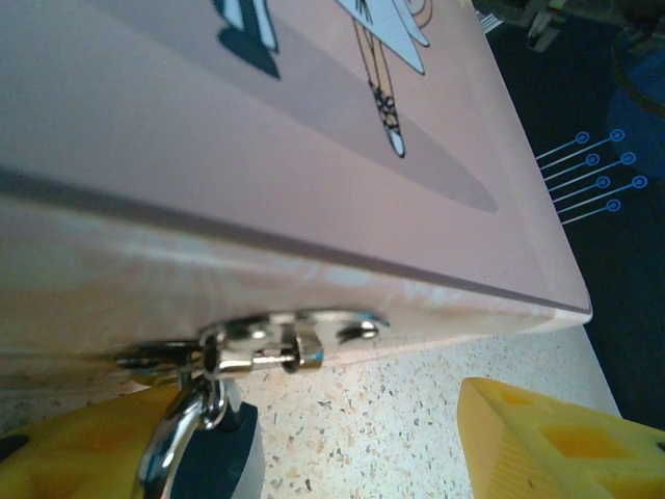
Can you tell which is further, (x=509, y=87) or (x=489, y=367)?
(x=509, y=87)

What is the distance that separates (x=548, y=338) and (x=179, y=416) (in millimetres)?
409

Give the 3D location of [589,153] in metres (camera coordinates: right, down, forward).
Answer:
(0.381, -0.141, 0.592)

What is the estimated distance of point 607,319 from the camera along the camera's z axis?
23.11 inches

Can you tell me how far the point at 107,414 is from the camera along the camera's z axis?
71 millimetres

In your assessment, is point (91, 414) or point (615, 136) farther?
point (615, 136)

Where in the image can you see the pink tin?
(312, 156)

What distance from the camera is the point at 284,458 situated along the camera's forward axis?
123mm

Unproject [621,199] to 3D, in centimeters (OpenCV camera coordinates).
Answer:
(41.3, -7.1, 57.2)

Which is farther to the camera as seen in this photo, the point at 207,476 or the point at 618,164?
the point at 618,164

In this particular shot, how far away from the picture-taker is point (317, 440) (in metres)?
0.135

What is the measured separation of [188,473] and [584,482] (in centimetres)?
6.6

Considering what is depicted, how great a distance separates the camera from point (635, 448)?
2.40 inches

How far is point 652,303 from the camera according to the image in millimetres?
555

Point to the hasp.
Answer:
(281,343)

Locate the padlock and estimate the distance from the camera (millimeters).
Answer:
(213, 455), 82 millimeters

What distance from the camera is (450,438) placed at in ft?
0.649

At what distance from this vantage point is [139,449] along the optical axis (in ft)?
0.200

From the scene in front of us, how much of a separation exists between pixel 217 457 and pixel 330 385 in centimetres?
7.1

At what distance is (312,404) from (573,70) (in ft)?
2.206
